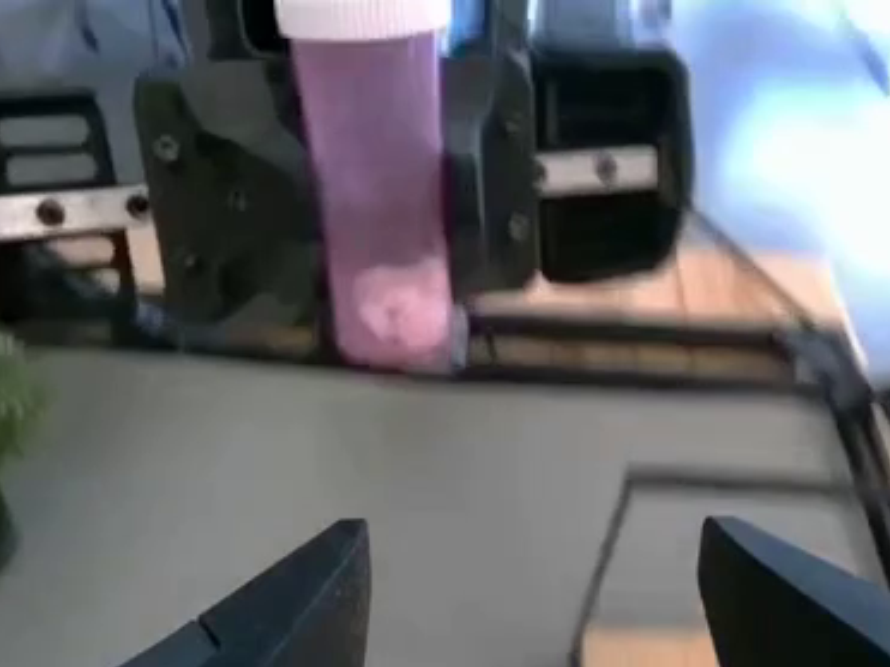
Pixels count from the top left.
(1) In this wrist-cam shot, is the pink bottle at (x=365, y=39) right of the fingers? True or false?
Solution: False.
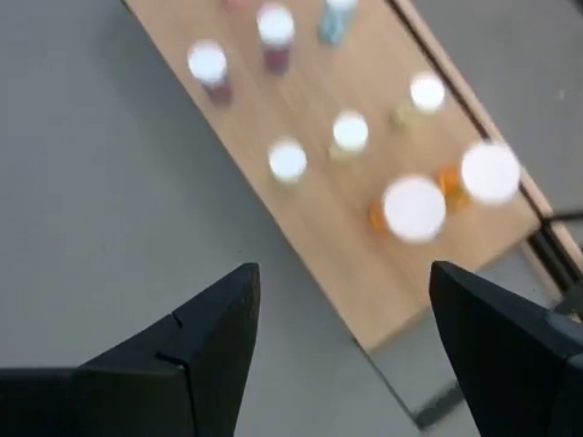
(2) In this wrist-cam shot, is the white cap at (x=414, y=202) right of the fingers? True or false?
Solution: True.
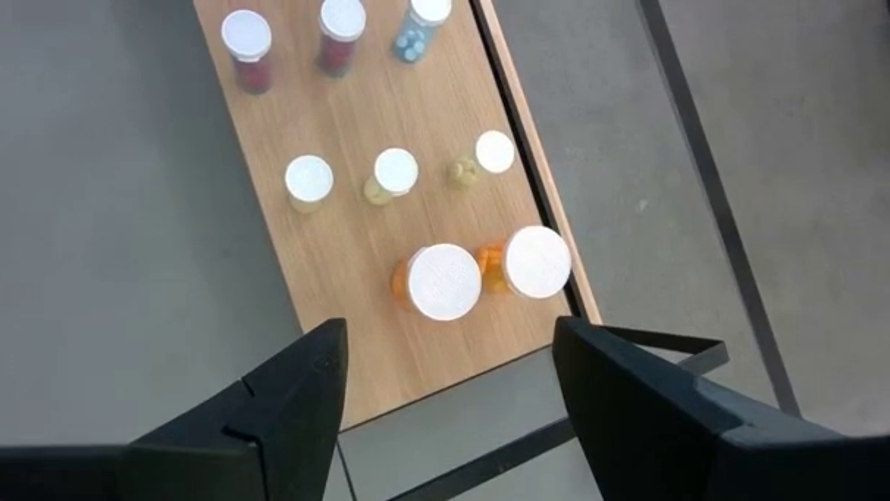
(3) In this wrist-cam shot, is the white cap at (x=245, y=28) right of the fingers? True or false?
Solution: False.
